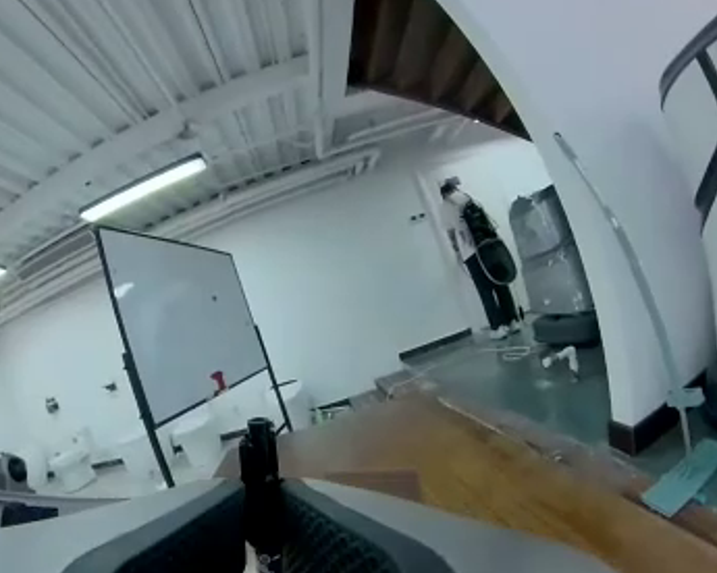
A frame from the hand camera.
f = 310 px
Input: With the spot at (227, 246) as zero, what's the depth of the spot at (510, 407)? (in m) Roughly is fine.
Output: -1.8 meters.
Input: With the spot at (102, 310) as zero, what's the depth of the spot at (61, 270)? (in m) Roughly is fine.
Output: -0.5 meters.
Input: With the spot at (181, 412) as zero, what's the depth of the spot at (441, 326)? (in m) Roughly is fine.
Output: 2.5 meters.
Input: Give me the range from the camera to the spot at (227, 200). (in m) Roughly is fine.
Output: 3.1 meters.
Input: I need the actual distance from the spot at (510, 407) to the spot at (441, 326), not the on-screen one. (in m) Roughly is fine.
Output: 2.0 meters.
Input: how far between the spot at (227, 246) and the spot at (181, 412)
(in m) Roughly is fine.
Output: 2.6 meters.
